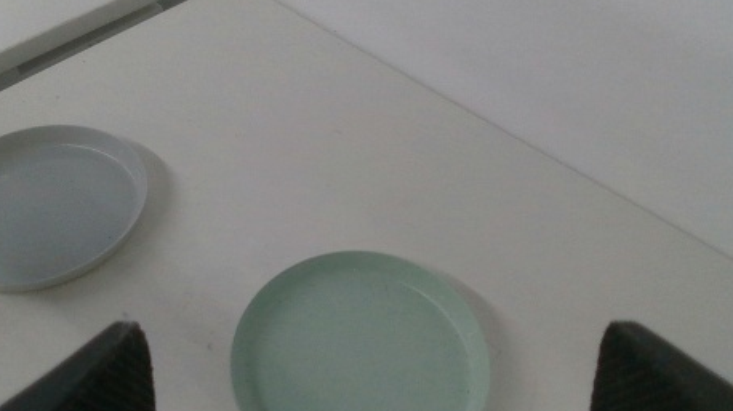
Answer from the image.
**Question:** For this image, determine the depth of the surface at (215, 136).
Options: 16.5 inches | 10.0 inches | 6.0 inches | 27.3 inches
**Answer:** 27.3 inches

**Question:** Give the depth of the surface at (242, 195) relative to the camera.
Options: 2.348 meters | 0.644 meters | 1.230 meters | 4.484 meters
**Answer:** 0.644 meters

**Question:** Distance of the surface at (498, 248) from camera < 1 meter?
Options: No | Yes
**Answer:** Yes

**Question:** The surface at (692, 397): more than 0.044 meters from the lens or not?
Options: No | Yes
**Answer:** Yes

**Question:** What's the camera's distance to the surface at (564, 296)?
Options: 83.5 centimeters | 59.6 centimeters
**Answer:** 59.6 centimeters

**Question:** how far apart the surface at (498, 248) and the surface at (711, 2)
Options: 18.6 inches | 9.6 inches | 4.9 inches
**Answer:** 9.6 inches

